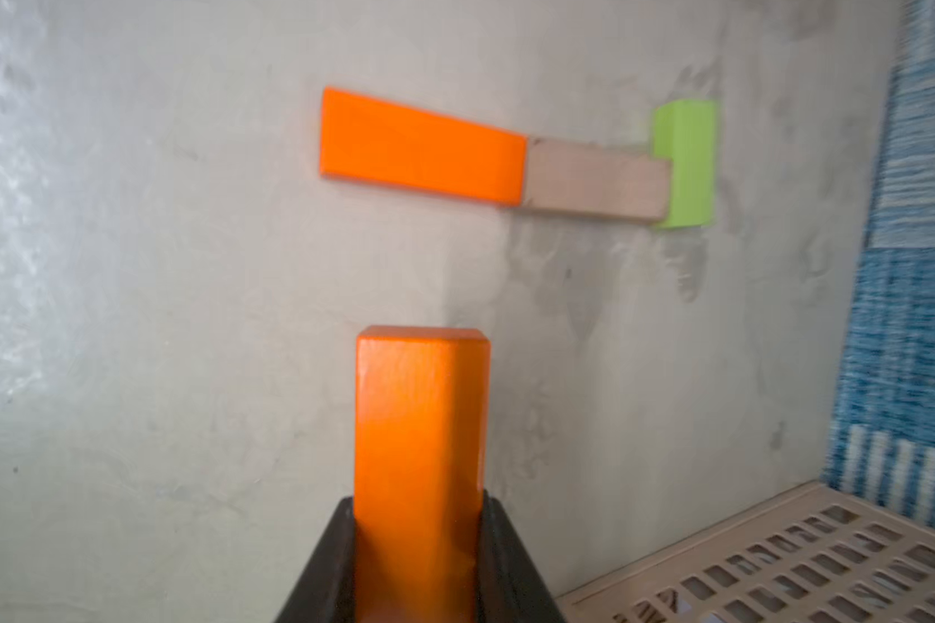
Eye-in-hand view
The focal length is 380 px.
<question>Could you tell me how far to the left or right the lime-green block at pixel x=686, y=121 is from the fingers?</question>
<answer>Right by 142 mm.</answer>
<question>Fingertips: closer than 25 mm to the orange block at pixel x=421, y=368? Write 1 for yes and 0 for no.</question>
<answer>0</answer>
<question>What advance is still needed to bring the fingertips level with the lime-green block at pixel x=686, y=121?</question>
<answer>161 mm.</answer>
